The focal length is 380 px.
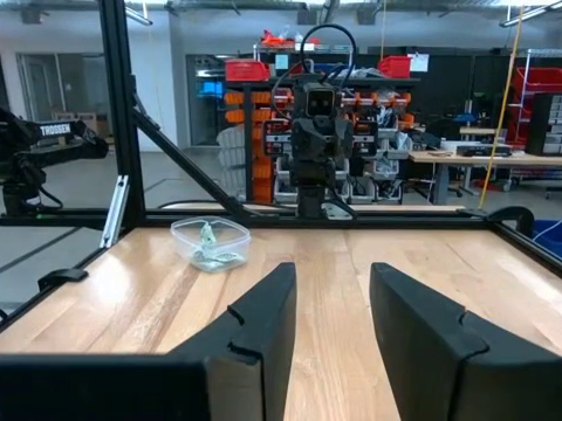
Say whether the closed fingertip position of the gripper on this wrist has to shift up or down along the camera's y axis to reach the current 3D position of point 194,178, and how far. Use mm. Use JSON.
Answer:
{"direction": "up", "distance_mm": 82}

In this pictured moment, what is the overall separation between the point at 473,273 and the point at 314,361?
32.5 cm

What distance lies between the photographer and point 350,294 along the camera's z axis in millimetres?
507

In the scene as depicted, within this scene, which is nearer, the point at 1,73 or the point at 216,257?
the point at 216,257

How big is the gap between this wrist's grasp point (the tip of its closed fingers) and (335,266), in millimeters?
496

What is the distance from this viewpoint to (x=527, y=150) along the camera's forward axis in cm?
238.7

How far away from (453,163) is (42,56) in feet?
17.80

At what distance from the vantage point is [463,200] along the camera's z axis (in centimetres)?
346.6

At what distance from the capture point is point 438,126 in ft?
10.10

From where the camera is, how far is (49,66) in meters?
5.16

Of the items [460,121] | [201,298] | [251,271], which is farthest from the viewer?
[460,121]

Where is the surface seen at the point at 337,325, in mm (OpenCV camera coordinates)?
(66, 134, 437)

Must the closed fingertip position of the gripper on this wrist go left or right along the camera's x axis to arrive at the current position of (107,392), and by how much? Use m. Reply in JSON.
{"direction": "left", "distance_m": 0.031}

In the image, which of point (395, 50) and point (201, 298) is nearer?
point (201, 298)

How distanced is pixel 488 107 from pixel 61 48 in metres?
5.40

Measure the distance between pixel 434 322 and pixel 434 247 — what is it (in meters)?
0.65

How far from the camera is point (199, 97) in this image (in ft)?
17.33

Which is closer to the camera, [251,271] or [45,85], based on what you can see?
[251,271]

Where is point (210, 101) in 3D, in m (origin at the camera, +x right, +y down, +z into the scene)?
(-0.978, -1.517, 5.289)

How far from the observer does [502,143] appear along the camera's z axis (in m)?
2.56

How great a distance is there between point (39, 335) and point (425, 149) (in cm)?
245.9

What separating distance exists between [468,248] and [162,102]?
17.279 feet

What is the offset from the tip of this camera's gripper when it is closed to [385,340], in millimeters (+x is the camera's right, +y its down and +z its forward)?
(11, 13, -18)

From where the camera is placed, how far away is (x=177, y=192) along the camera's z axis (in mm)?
3740

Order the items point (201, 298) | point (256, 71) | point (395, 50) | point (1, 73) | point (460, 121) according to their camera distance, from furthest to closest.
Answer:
point (1, 73), point (395, 50), point (460, 121), point (256, 71), point (201, 298)

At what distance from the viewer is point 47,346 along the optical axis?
1.321 ft

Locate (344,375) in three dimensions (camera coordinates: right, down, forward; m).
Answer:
(0.061, 0.157, 0.356)
